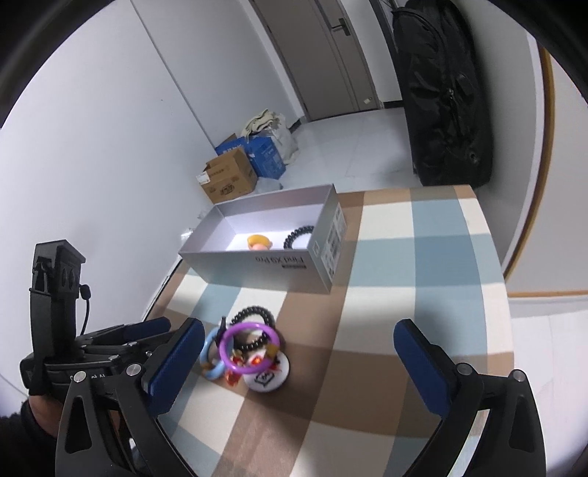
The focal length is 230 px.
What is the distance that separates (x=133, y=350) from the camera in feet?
0.365

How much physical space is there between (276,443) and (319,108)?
2677 mm

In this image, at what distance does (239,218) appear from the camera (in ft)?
1.035

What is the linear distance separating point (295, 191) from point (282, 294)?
11.5 centimetres

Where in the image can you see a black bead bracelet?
(297,234)

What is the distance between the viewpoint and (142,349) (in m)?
0.119

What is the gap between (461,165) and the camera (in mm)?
303

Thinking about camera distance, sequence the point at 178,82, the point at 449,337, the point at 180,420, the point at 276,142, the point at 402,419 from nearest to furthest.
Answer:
the point at 402,419 < the point at 449,337 < the point at 180,420 < the point at 178,82 < the point at 276,142

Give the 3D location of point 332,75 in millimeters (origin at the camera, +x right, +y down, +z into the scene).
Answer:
(322, -1842, 1772)

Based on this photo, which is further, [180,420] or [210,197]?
[210,197]

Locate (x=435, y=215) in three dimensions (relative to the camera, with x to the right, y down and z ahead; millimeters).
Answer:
(154, -45, 224)

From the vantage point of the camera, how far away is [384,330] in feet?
0.546

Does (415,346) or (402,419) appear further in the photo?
(402,419)

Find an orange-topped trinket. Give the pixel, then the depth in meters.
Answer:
(258, 241), 0.280 meters

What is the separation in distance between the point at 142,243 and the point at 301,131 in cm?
186.6

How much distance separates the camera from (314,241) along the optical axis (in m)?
0.183

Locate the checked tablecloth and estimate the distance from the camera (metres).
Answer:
(404, 293), 0.181 metres

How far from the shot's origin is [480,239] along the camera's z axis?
177 millimetres

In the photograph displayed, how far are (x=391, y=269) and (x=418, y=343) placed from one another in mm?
132

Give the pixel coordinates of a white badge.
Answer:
(268, 378)

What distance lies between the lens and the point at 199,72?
102.3 centimetres

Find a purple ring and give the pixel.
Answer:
[250, 347]
